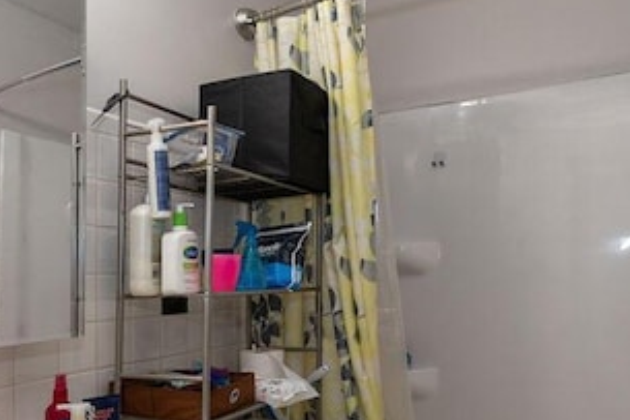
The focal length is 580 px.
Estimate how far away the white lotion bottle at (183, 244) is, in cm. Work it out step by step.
Opposite edges: (181, 204), (180, 296)
Actual size ≈ 19.3 cm
Size in pixels = √((181 − 180)² + (296 − 204)²) = 92 px
Distance from the camera = focal length × actual size ÷ size in pixels = 580 × 19.3 ÷ 92 = 121.7 cm
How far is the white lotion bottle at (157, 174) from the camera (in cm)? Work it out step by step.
Opposite edges: (158, 118), (159, 217)
Actual size ≈ 21.0 cm
Size in pixels = √((159 − 158)² + (217 − 118)²) = 99 px
Distance from the camera = focal length × actual size ÷ size in pixels = 580 × 21.0 ÷ 99 = 123.0 cm
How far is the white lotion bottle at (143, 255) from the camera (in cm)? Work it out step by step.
Opposite edges: (146, 203), (142, 296)
Actual size ≈ 19.9 cm
Size in pixels = √((146 − 142)² + (296 − 203)²) = 93 px
Distance from the camera = focal length × actual size ÷ size in pixels = 580 × 19.9 ÷ 93 = 124.1 cm
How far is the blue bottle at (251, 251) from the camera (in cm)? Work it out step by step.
Opposite edges: (249, 221), (252, 292)
Actual size ≈ 18.2 cm
Size in pixels = √((252 − 249)² + (292 − 221)²) = 71 px
Distance from the camera = focal length × actual size ÷ size in pixels = 580 × 18.2 ÷ 71 = 148.7 cm
